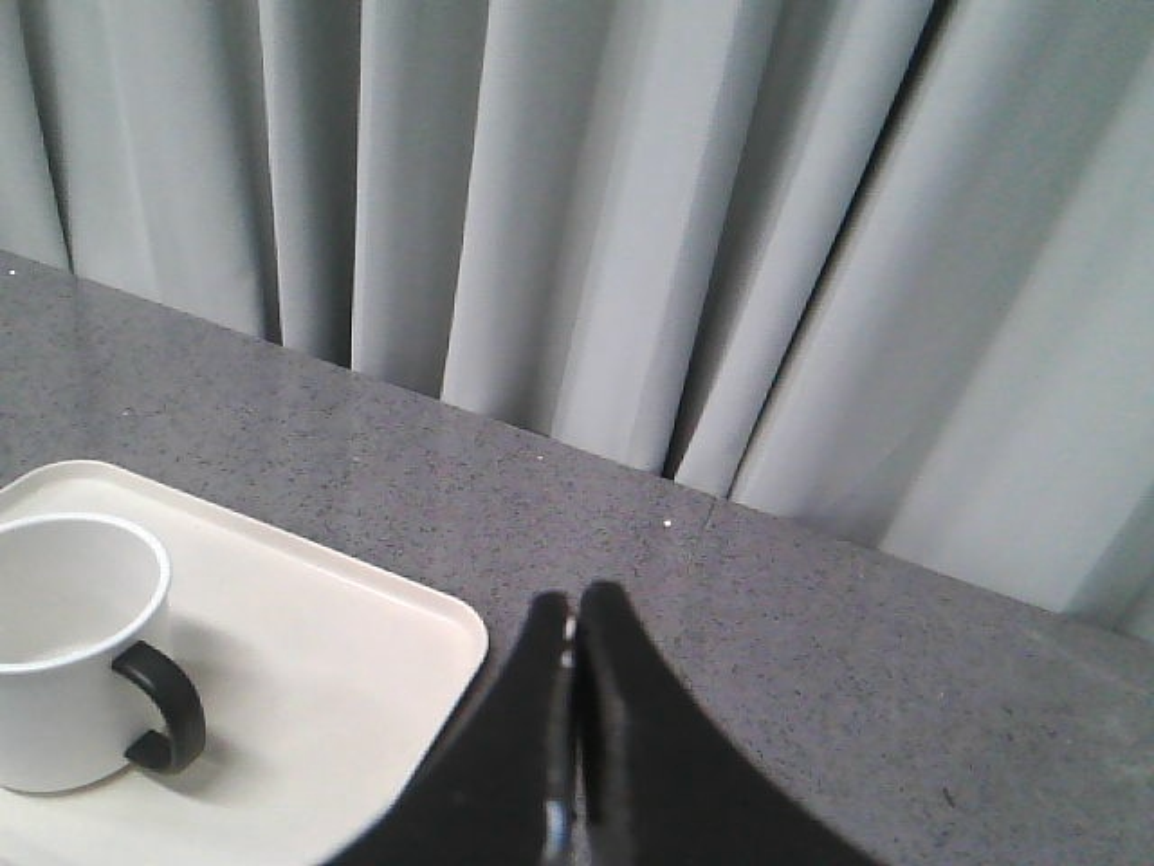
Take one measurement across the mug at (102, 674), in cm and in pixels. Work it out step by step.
Actual span ≈ 11.4 cm
Opposite edges: (102, 515), (102, 778)
Span in pixels = 778 − 515 = 263 px
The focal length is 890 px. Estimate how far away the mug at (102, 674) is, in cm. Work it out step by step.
Distance from the camera = focal length × actual span / span in pixels = 890 × 11.4 / 263 = 38.6 cm
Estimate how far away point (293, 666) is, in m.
0.463
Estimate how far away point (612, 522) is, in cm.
61.2
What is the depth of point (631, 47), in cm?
56.0
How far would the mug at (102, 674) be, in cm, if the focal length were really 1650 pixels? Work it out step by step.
Distance from the camera = focal length × actual span / span in pixels = 1650 × 11.4 / 263 = 71.5 cm
